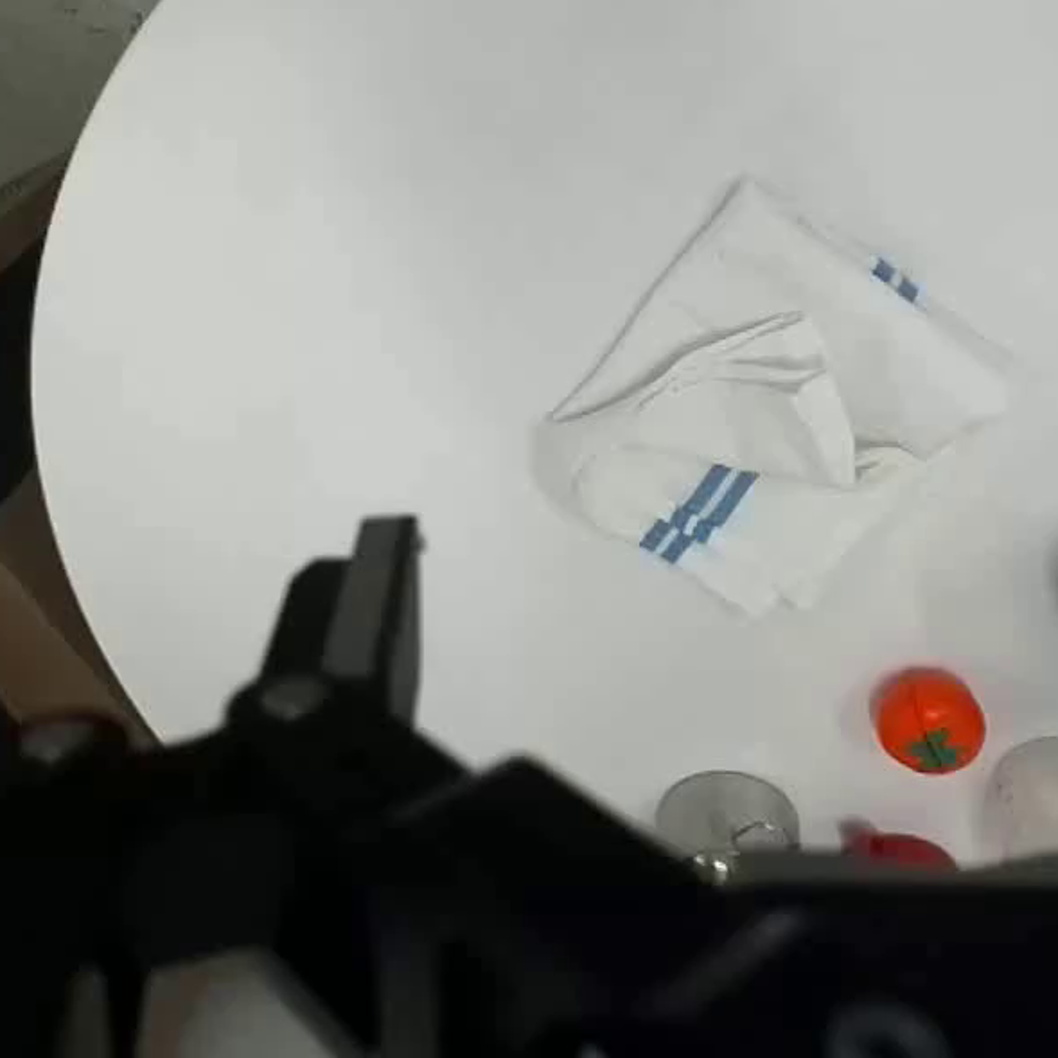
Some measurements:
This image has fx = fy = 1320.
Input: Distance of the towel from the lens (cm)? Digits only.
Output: 67.0
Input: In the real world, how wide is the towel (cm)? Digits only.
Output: 17.3
